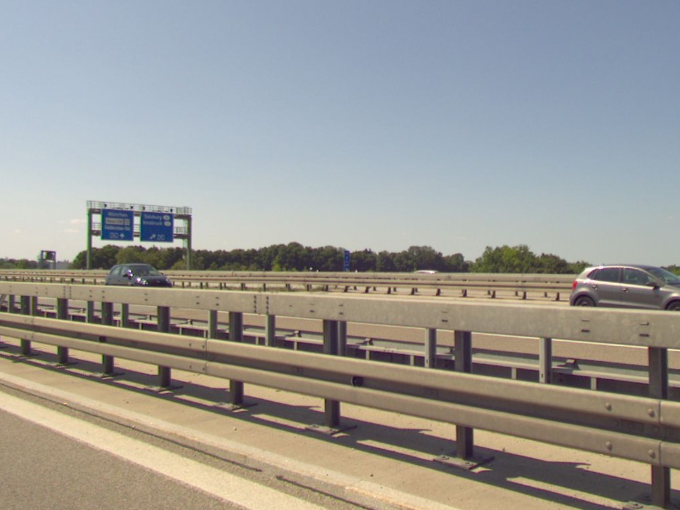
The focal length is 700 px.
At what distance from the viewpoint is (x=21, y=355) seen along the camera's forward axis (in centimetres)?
1045

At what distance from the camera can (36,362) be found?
10196 millimetres

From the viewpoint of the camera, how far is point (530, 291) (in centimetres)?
1946

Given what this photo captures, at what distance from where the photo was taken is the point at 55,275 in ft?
200

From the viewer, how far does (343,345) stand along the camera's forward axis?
8056mm

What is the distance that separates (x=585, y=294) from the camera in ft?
60.0

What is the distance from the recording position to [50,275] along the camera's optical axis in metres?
61.9

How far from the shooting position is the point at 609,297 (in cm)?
1813

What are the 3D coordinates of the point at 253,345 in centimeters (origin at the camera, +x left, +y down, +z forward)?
(115, 118, 959)

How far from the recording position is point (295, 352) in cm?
891
